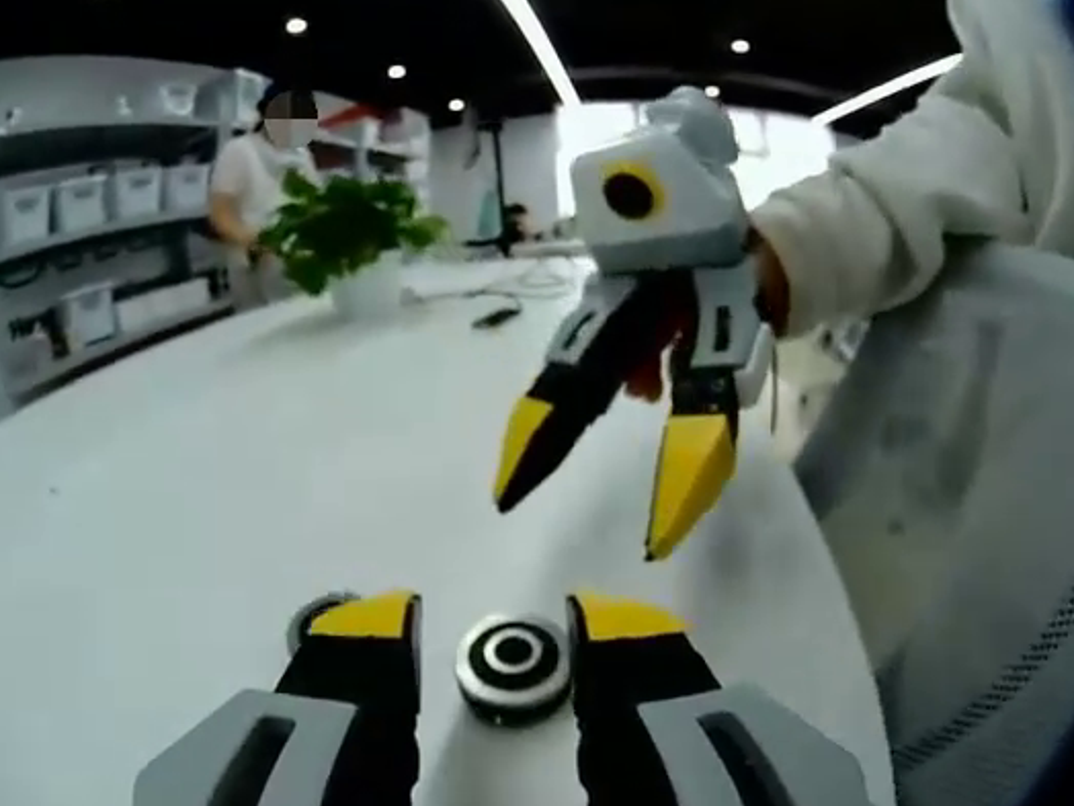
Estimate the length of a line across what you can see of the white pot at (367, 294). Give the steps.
True span ≈ 13.9 cm
Edge pixels: (338, 312), (400, 276)
Span in pixels = √((400 − 338)² + (312 − 276)²) = 72 px
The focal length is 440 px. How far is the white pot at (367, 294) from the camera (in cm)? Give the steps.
Distance = focal length × true span / span in pixels = 440 × 13.9 / 72 = 84.9 cm
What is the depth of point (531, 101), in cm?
457.3
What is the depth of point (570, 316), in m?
0.212
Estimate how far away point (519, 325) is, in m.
0.659
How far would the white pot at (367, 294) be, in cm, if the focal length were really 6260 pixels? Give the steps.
Distance = focal length × true span / span in pixels = 6260 × 13.9 / 72 = 1208.5 cm
